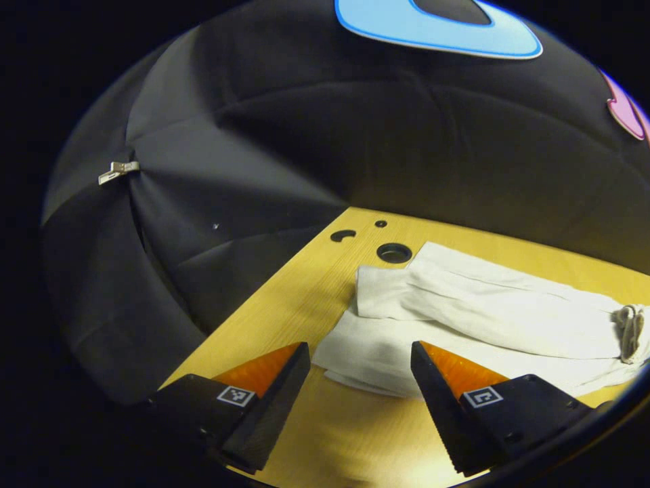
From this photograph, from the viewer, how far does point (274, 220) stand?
0.471m

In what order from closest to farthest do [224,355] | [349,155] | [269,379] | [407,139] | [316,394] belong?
1. [269,379]
2. [316,394]
3. [224,355]
4. [407,139]
5. [349,155]

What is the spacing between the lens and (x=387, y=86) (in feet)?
0.683

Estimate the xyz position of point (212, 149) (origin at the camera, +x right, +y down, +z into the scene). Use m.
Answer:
(-0.246, -0.221, 0.372)

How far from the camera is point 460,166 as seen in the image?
0.839 feet

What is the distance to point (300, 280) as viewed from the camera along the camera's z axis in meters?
0.302

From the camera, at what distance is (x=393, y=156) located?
0.300 metres

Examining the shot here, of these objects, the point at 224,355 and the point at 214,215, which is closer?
the point at 224,355

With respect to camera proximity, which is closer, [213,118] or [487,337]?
[487,337]

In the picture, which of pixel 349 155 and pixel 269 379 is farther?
pixel 349 155

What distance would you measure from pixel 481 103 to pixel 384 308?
1.036 feet

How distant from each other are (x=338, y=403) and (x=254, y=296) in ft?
0.628

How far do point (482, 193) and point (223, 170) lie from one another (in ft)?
1.599

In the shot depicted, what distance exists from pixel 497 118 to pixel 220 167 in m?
0.490

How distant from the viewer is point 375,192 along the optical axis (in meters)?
0.380

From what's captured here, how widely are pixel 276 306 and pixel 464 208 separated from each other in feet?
1.121

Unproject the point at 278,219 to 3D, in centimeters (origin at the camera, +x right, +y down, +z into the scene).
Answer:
(-10.3, -6.1, 46.9)

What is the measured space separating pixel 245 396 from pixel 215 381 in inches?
0.89

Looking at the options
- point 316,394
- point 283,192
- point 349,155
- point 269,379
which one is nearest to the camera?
point 269,379

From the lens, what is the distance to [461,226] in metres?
0.345

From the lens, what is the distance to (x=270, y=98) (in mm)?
284

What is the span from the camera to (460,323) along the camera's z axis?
0.567ft

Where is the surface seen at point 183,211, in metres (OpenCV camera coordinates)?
(-0.329, -0.083, 0.415)
